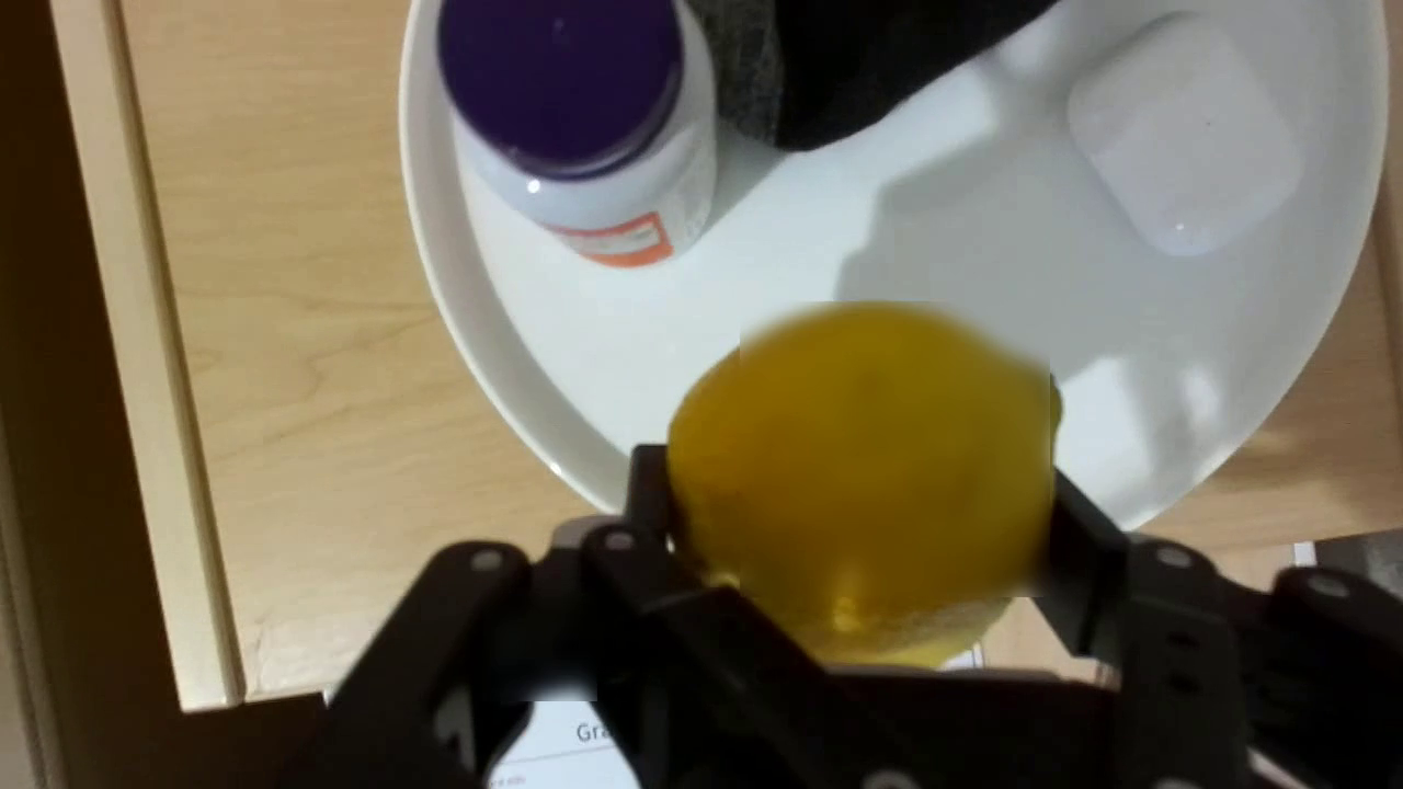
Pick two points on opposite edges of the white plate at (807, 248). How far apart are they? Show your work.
True span ≈ 25.9 cm
Opposite edges: (425, 264), (1355, 264)
Apparent span = 1355 − 425 = 930 px
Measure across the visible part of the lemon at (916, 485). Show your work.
True span ≈ 6.8 cm
Opposite edges: (668, 473), (1054, 493)
Apparent span = √((1054 − 668)² + (493 − 473)²) = 387 px
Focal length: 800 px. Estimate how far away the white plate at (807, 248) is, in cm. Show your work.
Distance from the camera = focal length × true span ÷ apparent span = 800 × 25.9 ÷ 930 = 22.3 cm
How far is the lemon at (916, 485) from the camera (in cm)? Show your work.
Distance from the camera = focal length × true span ÷ apparent span = 800 × 6.8 ÷ 387 = 14.1 cm
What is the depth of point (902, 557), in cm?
12.9
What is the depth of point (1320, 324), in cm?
22.4
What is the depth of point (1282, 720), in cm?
11.6
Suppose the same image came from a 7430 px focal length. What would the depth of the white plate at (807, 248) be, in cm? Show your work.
Distance from the camera = focal length × true span ÷ apparent span = 7430 × 25.9 ÷ 930 = 206.9 cm
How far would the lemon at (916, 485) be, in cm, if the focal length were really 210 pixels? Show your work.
Distance from the camera = focal length × true span ÷ apparent span = 210 × 6.8 ÷ 387 = 3.7 cm
